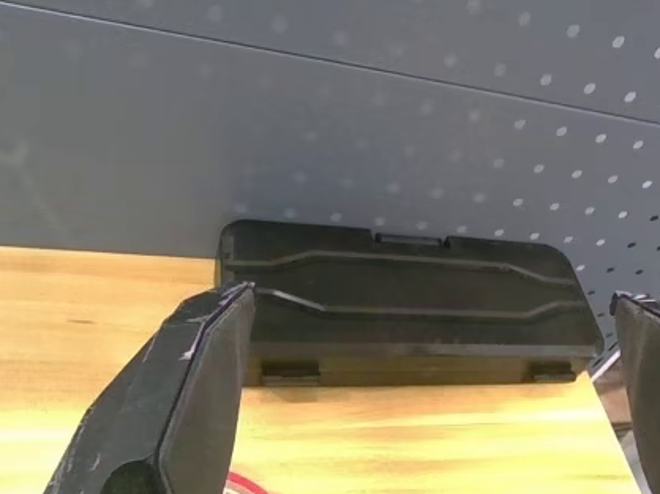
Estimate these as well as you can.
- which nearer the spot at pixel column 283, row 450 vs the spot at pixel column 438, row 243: spot at pixel column 283, row 450
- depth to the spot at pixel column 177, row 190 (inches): 12
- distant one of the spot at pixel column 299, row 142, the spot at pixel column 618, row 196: spot at pixel column 618, row 196
